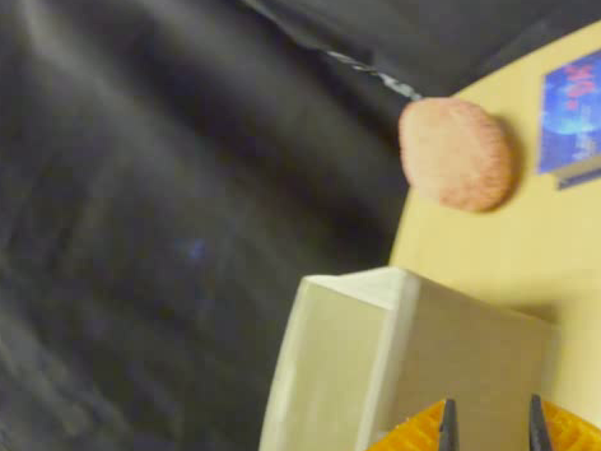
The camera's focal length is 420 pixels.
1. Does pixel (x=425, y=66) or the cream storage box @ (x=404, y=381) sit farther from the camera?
pixel (x=425, y=66)
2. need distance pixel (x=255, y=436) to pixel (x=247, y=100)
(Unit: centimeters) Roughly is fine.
68
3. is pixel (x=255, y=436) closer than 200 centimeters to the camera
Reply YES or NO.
YES.
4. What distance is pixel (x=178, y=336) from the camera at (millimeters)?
678
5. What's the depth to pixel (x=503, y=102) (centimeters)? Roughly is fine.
52
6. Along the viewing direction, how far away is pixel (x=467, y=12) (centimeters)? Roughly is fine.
58
